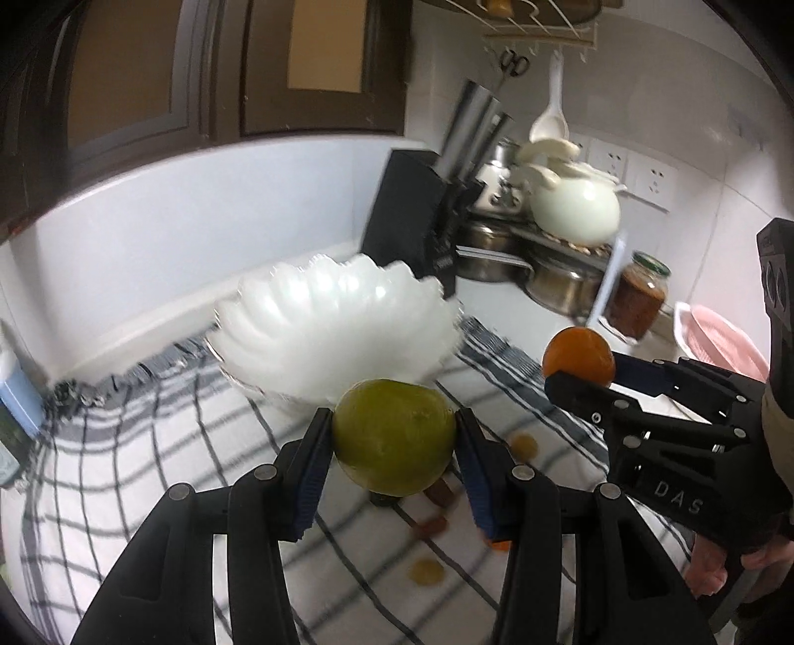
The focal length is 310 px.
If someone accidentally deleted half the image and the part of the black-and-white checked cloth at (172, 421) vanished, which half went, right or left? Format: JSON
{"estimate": "left"}
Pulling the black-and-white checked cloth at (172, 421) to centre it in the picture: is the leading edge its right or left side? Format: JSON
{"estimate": "right"}
